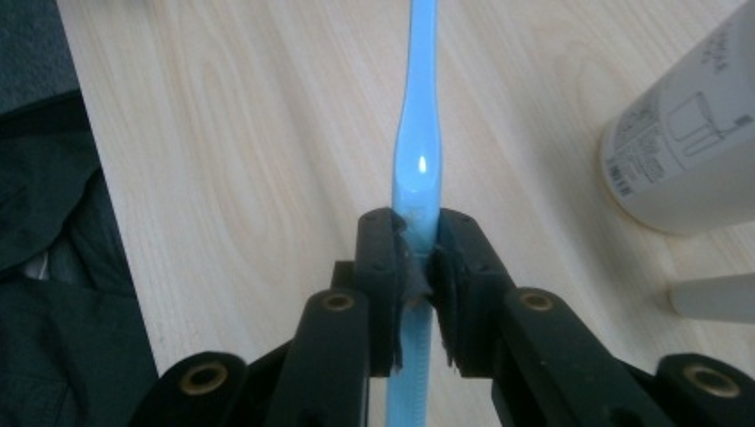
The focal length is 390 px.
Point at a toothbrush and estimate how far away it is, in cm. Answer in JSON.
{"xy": [419, 114], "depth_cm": 9.4}
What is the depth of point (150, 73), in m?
0.205
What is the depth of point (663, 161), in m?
0.150
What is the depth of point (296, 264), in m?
0.183
